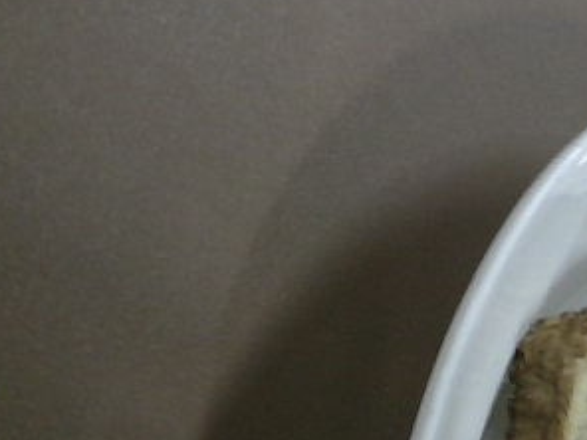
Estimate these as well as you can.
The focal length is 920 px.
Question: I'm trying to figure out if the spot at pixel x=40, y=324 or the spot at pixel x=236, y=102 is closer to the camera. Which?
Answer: The spot at pixel x=40, y=324.

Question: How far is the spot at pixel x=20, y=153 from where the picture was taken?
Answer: Roughly 0.14 m.

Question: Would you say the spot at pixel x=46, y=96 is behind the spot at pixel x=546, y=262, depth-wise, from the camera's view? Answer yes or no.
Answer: No.

